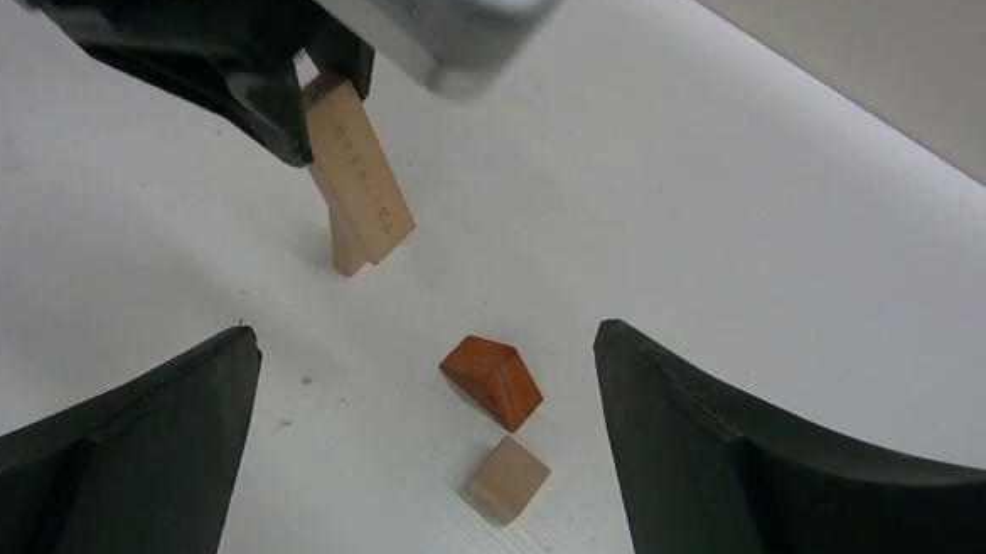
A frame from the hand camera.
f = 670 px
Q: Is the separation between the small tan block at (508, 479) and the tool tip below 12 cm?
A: nope
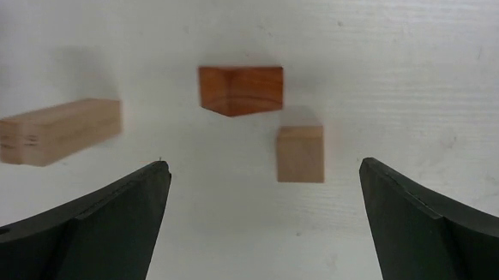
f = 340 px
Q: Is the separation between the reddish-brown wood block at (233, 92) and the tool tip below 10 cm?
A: yep
